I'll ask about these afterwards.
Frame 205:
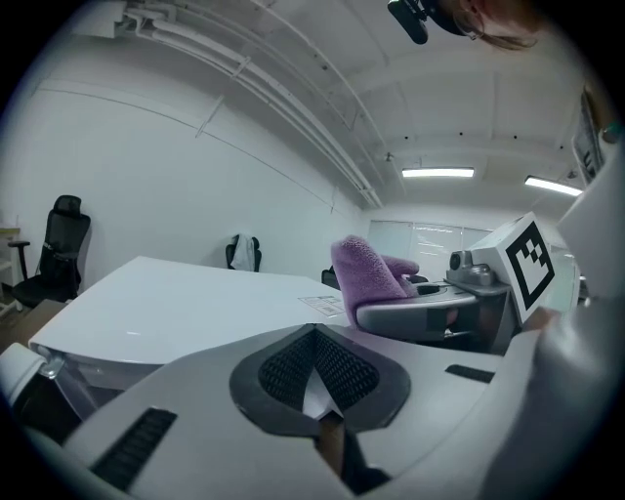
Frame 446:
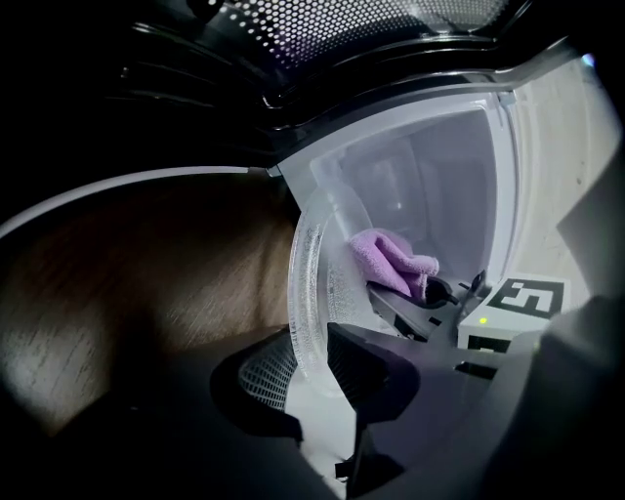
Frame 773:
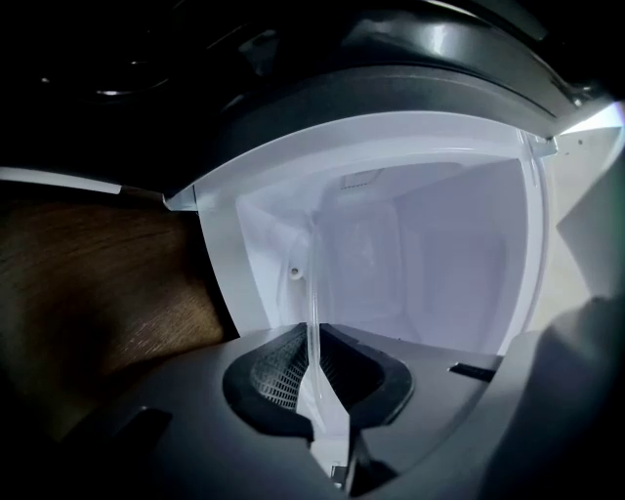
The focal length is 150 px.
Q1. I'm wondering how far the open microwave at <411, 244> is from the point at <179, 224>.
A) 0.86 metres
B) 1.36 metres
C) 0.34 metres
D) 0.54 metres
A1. C

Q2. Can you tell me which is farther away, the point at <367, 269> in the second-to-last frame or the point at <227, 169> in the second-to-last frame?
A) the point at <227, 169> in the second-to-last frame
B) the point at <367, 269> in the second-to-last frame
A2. B

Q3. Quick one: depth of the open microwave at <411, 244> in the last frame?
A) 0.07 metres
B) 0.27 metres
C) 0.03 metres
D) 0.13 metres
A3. B

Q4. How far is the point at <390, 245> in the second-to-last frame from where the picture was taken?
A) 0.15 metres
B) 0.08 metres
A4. A

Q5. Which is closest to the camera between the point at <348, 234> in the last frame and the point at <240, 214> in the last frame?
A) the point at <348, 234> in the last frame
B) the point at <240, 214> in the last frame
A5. B

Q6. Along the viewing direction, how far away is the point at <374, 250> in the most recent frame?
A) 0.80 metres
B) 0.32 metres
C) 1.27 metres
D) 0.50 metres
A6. B

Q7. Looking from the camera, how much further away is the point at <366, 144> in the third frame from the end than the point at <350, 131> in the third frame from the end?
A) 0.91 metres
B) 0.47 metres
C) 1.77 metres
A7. B

